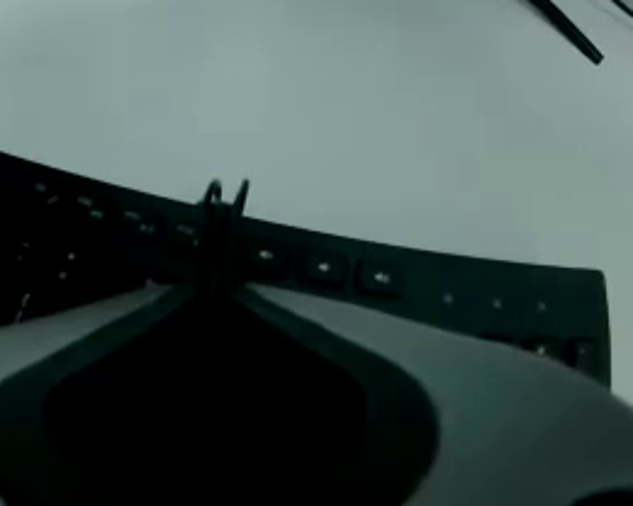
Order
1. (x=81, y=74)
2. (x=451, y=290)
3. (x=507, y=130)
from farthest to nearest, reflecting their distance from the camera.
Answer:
(x=507, y=130)
(x=81, y=74)
(x=451, y=290)

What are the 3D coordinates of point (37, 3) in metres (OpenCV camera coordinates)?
(-0.212, -0.178, 0.180)

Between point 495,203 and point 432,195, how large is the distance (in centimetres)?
3.5

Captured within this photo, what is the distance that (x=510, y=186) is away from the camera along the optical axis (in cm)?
19.5

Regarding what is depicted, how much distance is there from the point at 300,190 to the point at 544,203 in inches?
5.15

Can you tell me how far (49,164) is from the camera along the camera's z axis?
0.151m

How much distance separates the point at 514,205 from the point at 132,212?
0.182 metres

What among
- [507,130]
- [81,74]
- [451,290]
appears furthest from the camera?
[507,130]

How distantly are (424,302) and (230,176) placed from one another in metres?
0.100

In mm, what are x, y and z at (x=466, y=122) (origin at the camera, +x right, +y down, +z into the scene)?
(88, -67, 203)

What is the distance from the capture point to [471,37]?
0.756ft

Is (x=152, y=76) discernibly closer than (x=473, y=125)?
Yes

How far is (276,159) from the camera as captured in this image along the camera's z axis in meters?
0.176

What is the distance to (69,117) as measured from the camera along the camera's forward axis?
0.160 metres

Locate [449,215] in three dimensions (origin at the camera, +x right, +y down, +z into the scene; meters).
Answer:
(0.064, -0.015, 0.183)

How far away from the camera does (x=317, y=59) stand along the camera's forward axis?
7.89 inches

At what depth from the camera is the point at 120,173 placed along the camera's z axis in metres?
0.158

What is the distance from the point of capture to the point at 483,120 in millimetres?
206

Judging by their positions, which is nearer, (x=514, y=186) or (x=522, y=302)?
(x=522, y=302)

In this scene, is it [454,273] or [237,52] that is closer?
[454,273]

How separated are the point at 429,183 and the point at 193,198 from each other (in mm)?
115

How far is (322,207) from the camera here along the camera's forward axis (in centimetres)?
17.3

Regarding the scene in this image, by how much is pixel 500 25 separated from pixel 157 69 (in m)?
0.254
